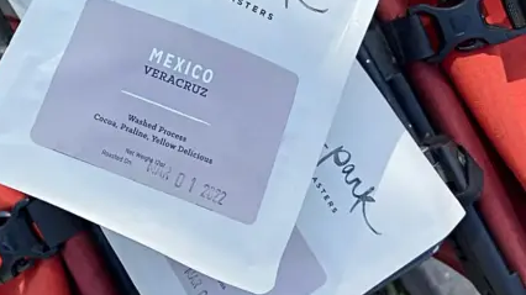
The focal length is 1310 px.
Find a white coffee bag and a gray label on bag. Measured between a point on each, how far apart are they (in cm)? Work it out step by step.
White coffee bag: pixel (184, 48), depth ~ 68.4 cm
Gray label on bag: pixel (167, 109), depth ~ 68.0 cm
Gap across the image ~ 3.3 cm
Depth gap = 68.4 - 68.0 = 0.4 cm
Distance = sqrt(gap across the image**2 + depth gap**2) = sqrt(3.3**2 + 0.4**2) = 3.3 cm
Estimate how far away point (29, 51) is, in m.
0.682
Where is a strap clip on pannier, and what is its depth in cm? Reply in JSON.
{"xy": [5, 243], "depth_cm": 68.4}
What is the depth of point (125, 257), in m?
0.690
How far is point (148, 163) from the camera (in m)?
0.676
